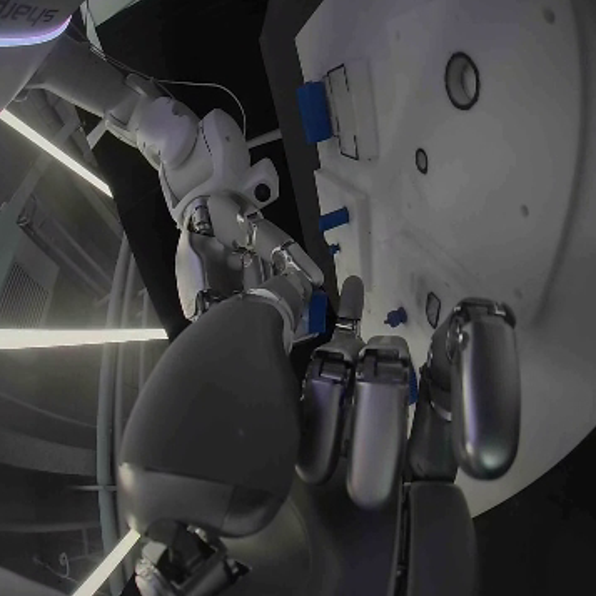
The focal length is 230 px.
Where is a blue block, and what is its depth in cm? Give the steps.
Location: (313, 106)
Edges: (309, 82), (319, 141)
Span in the image = sqrt((319 - 309)^2 + (141 - 82)^2) = 60 px
Physical span ≈ 5.9 cm
Distance from the camera = focal length * physical span / span in the image = 230 * 5.9 / 60 = 22.6 cm
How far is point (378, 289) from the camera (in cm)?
26.4
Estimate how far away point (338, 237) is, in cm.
32.1
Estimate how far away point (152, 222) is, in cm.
126.0
